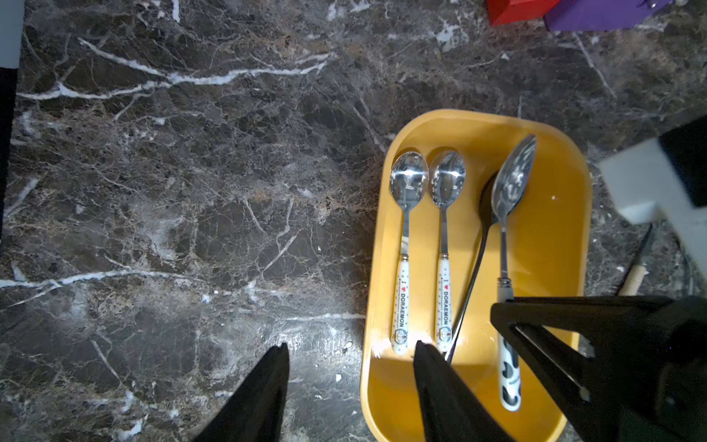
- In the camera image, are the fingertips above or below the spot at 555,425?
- Above
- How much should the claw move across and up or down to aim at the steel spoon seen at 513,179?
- 129 mm right / 24 mm up
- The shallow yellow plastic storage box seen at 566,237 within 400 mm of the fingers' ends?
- Yes
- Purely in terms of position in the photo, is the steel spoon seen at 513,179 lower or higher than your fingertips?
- Higher
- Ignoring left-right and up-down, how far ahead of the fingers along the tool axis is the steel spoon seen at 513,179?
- 121 mm
